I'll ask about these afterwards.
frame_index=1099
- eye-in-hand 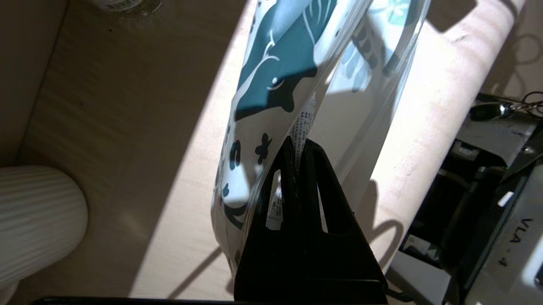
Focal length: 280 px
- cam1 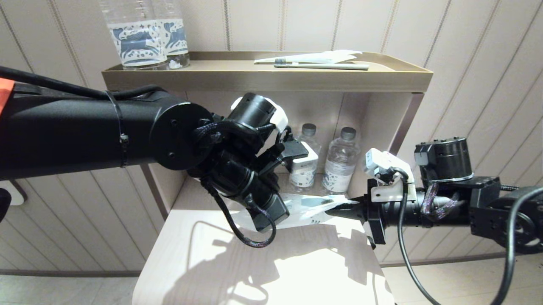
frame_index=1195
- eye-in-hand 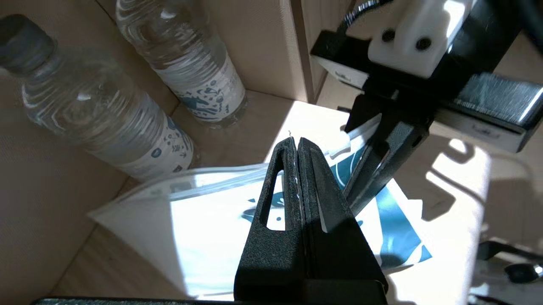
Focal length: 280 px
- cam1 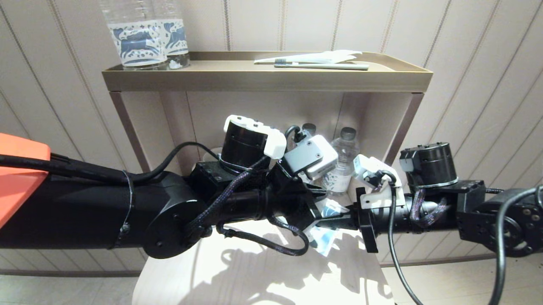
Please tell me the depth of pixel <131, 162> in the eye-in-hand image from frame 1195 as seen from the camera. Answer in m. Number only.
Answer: 0.240
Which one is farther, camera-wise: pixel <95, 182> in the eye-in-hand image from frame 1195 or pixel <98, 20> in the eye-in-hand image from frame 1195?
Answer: pixel <95, 182> in the eye-in-hand image from frame 1195
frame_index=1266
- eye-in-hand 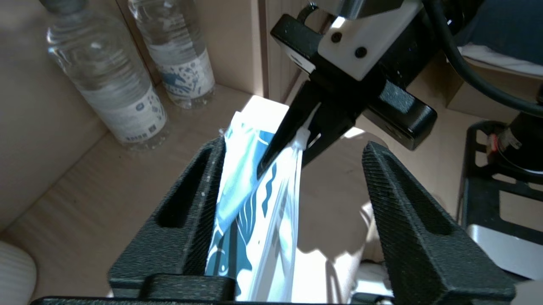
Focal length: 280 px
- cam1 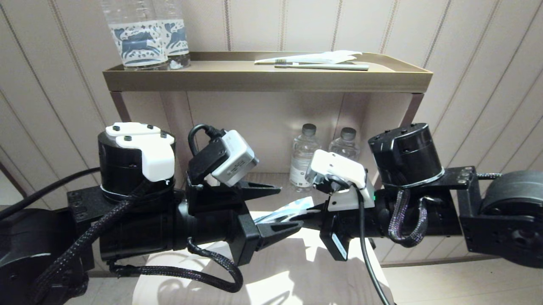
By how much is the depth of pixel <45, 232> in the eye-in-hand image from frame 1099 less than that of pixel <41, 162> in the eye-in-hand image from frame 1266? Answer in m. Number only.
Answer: 0.102
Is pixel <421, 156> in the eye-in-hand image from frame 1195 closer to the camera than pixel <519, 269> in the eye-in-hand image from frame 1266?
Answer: Yes.
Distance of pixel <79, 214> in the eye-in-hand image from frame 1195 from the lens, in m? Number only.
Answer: 0.293
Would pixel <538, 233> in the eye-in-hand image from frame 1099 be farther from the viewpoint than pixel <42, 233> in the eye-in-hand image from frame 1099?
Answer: Yes.
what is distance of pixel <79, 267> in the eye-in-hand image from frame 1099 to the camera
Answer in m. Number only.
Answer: 0.266
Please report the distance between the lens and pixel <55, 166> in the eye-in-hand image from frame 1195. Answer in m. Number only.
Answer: 0.258
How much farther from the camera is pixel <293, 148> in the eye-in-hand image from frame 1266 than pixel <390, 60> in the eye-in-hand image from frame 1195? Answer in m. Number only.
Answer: 0.046
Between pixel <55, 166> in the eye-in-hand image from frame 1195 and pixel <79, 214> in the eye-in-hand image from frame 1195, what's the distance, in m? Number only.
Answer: 0.063
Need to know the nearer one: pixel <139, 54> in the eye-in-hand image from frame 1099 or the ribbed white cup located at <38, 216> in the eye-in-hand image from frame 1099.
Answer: ribbed white cup located at <38, 216> in the eye-in-hand image from frame 1099
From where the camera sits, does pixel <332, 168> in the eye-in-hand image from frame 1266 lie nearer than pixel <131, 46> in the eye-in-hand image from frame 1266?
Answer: No.
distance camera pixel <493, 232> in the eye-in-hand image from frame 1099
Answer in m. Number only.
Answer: 0.332
